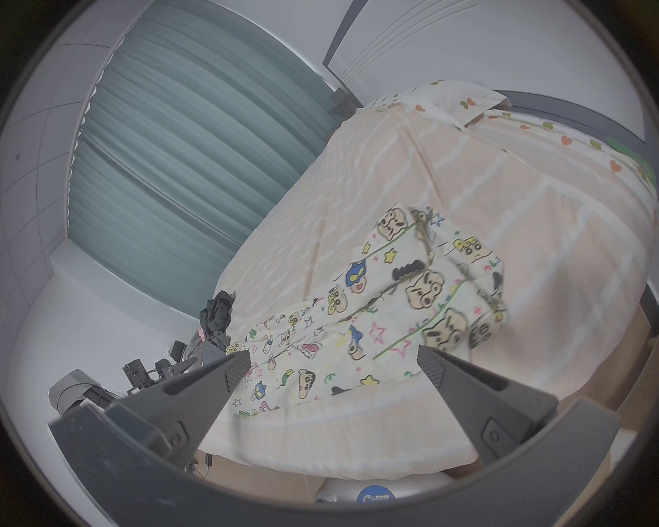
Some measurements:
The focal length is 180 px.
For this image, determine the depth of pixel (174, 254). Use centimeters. Depth: 162.3 centimeters.
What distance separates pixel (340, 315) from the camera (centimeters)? Somewhere near 26.7 centimeters.
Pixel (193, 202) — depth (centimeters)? Roughly 139.5 centimeters.
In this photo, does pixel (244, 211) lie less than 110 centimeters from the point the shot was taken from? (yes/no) no
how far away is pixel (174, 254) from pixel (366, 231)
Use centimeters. Looks like 223.1 centimeters.
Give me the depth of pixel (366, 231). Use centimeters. About 33.8 centimeters.
